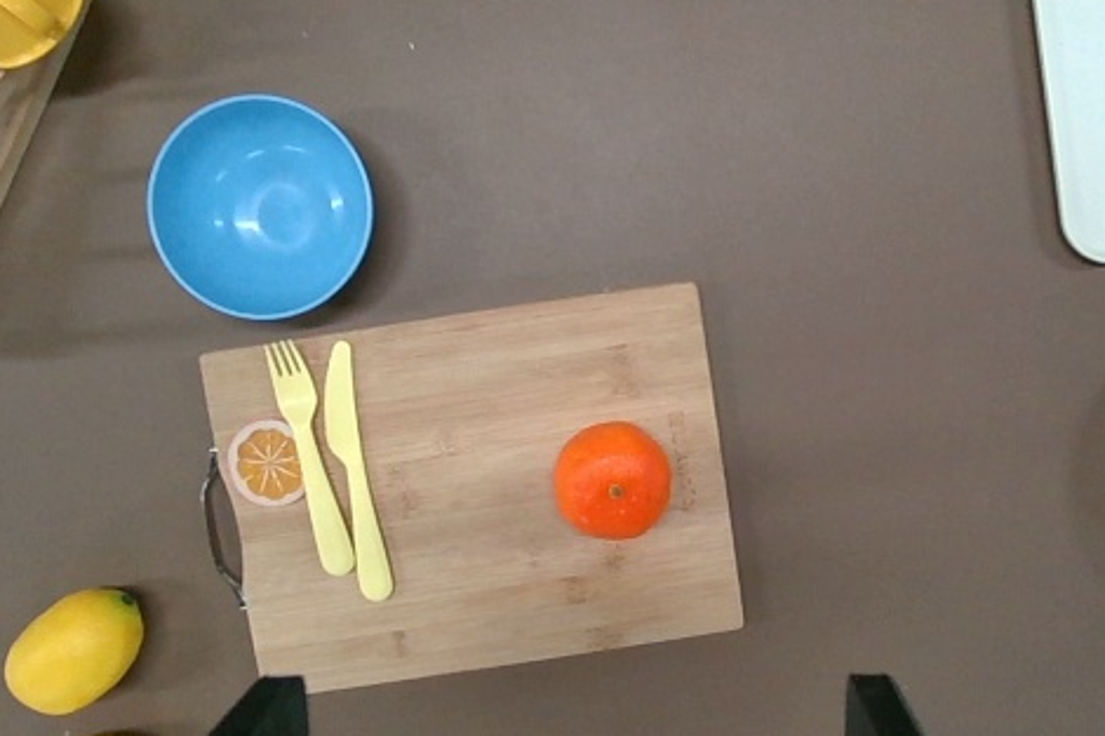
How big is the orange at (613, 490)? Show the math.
Actual size ≈ 7.1 cm
Edges: (613, 422), (613, 537)
Apparent size = 537 - 422 = 115 px
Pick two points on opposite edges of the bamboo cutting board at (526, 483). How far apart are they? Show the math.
Actual size ≈ 32.3 cm
Edges: (239, 525), (721, 455)
Apparent size = sqrt((721 - 239)^2 + (525 - 455)^2) = 487 px
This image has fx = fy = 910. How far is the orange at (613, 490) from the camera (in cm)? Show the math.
Depth = focal length * actual size / apparent size = 910 * 7.1 / 115 = 56.2 cm
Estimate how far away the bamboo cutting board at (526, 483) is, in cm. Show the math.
Depth = focal length * actual size / apparent size = 910 * 32.3 / 487 = 60.4 cm
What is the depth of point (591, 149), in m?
0.604
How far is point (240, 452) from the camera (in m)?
0.596
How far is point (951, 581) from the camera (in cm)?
63.2
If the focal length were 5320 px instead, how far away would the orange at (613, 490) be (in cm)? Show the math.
Depth = focal length * actual size / apparent size = 5320 * 7.1 / 115 = 328.5 cm
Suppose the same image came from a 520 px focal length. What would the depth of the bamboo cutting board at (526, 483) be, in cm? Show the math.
Depth = focal length * actual size / apparent size = 520 * 32.3 / 487 = 34.5 cm
